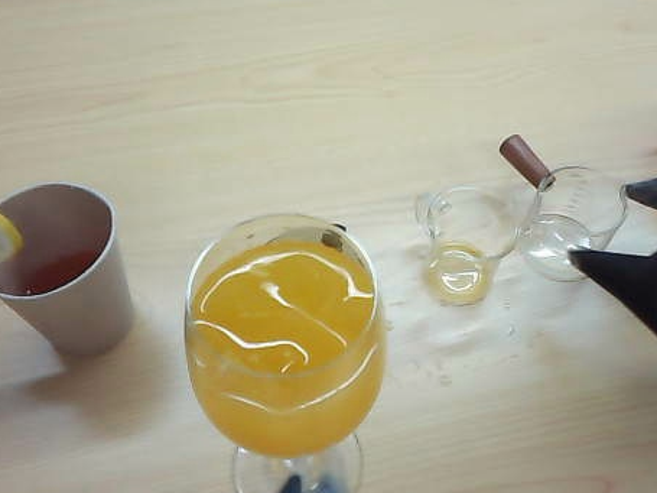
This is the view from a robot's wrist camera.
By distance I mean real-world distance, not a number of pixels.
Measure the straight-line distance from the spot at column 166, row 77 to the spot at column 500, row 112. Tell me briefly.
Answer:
The distance is about 288 mm.
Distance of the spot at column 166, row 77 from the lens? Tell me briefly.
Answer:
Depth: 572 mm.
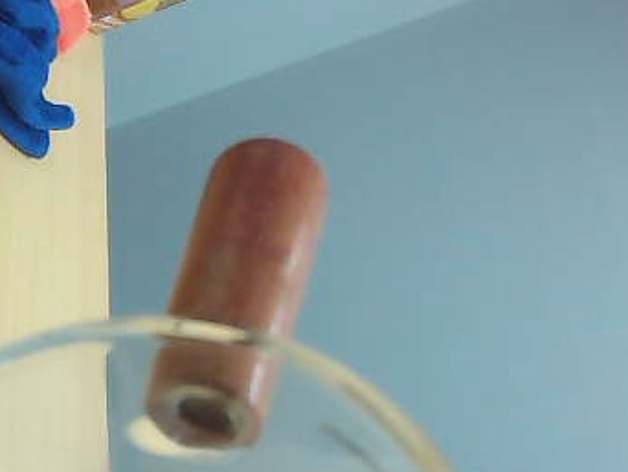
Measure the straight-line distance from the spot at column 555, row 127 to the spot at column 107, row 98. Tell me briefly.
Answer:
The distance is about 1274 mm.
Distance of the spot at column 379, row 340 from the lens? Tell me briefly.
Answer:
Depth: 1890 mm.
